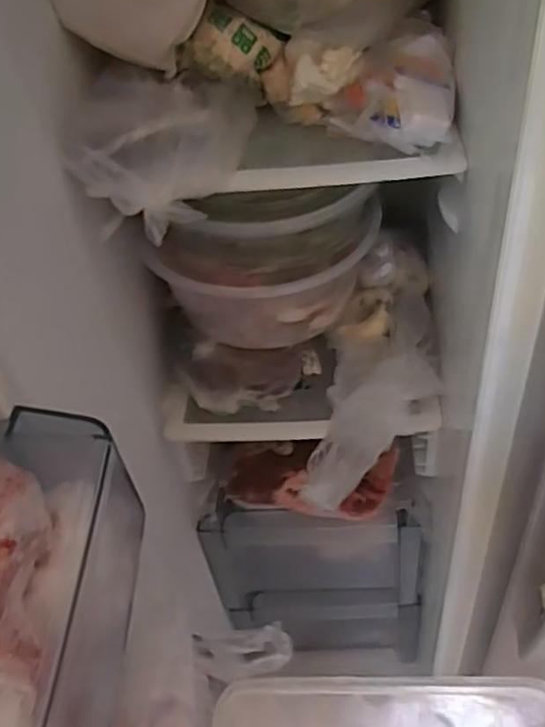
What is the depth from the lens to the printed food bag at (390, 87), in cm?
49.7
